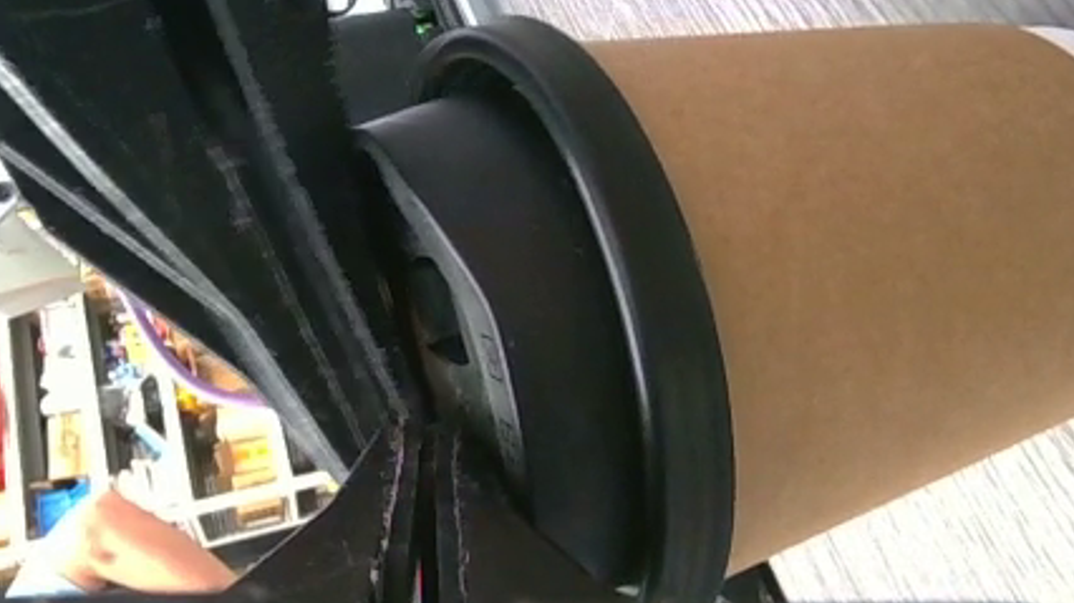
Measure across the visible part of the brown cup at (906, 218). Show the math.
Real size ≈ 5.9 cm
Edges: (855, 32), (972, 460)
Size in the image = √((972 − 855)² + (460 − 32)²) = 444 px
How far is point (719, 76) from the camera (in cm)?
11.9
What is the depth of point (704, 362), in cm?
10.4
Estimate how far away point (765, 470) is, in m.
0.11
